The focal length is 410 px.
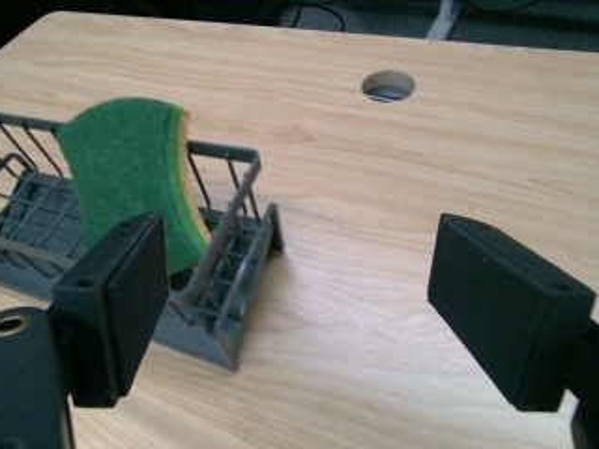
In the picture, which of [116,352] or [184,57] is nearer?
[116,352]

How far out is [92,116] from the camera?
0.213 metres

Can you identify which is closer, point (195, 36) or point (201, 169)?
point (201, 169)

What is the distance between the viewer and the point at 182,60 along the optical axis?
0.466 m

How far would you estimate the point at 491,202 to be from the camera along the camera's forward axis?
31.1cm

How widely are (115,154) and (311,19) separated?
1726 mm

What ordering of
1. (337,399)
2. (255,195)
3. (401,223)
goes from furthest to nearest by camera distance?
1. (255,195)
2. (401,223)
3. (337,399)

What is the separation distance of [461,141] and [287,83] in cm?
18.0

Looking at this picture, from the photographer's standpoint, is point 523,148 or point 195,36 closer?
point 523,148

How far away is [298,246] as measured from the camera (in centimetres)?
30.3

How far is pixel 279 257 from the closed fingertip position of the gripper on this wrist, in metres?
0.187

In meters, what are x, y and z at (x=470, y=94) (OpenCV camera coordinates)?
(0.154, -0.118, 0.382)

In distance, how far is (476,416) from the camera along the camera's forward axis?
0.230m

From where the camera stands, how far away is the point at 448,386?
0.240m

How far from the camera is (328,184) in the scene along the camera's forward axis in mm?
335

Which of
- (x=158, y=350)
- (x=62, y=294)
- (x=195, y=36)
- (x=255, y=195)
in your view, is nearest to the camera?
(x=62, y=294)

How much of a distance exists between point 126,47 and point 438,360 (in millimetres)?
496

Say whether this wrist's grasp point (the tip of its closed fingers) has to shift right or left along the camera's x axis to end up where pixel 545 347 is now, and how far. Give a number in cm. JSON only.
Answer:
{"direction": "right", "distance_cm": 4.2}

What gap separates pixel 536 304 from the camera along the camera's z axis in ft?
0.233

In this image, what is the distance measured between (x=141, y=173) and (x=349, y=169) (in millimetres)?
184

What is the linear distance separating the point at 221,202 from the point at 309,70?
18.8 cm

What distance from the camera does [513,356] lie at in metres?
0.076

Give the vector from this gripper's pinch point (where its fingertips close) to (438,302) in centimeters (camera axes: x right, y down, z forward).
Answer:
(3.4, 1.2, -1.4)

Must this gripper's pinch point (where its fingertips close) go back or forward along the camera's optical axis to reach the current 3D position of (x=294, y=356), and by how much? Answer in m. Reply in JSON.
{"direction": "forward", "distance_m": 0.143}

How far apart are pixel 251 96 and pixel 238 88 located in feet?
0.071

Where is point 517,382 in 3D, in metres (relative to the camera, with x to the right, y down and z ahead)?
(0.038, 0.028, 0.075)

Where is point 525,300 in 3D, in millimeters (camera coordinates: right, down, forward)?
(39, 13, 73)
